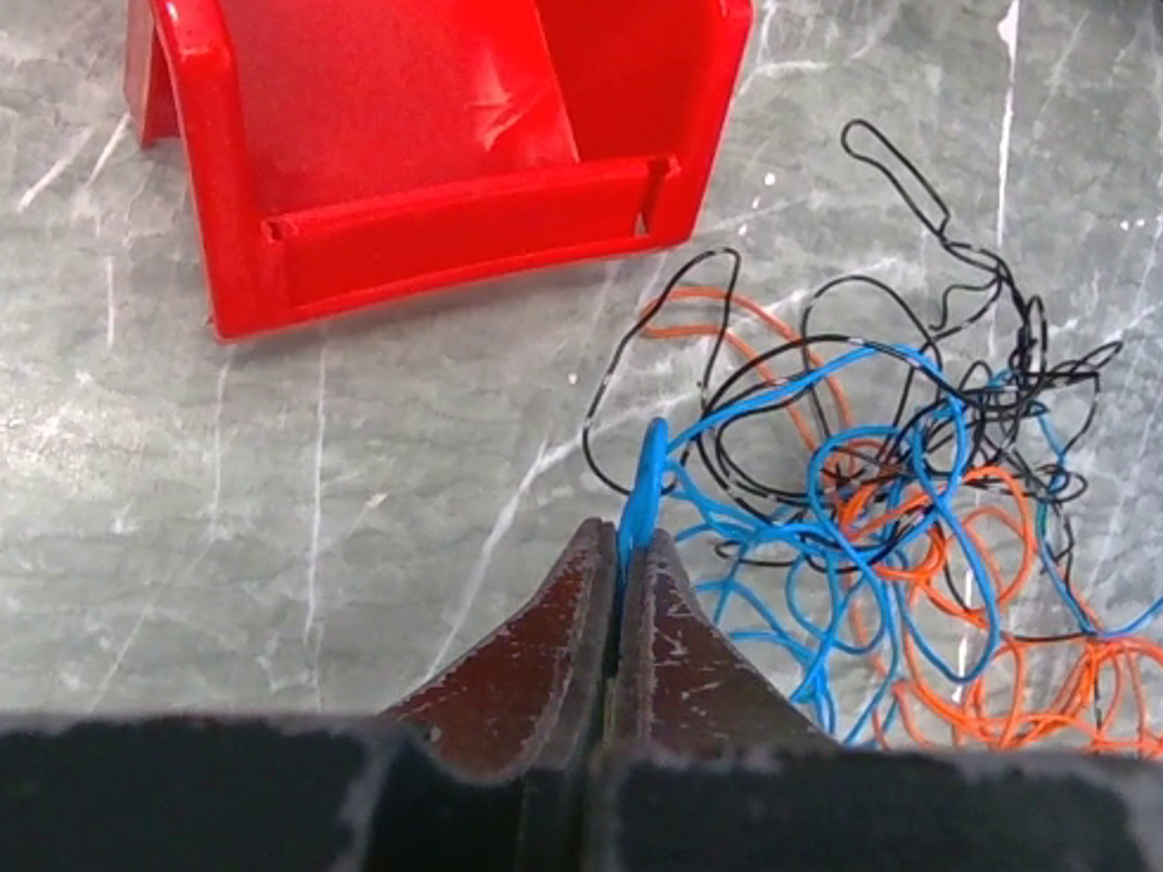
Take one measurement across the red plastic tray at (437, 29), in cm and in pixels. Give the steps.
Physical span: about 12.9 cm
Edges: (129, 97), (739, 59)
Apparent span = sqrt((739 - 129)^2 + (97 - 59)^2) = 611 px
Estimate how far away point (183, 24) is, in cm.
16.8
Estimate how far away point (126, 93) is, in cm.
23.2
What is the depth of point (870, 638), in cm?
32.6
